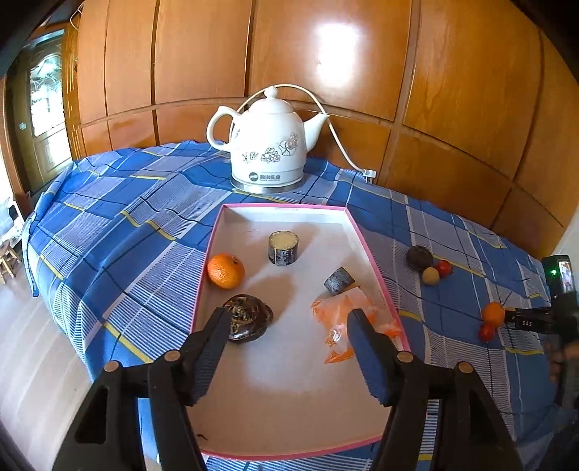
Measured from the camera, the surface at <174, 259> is 0.263 m away.
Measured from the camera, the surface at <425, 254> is 0.288 m away.
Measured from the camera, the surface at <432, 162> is 0.430 m away.
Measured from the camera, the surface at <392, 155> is 0.464 m away.
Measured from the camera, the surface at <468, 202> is 0.443 m away.
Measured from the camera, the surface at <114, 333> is 0.174 m away.
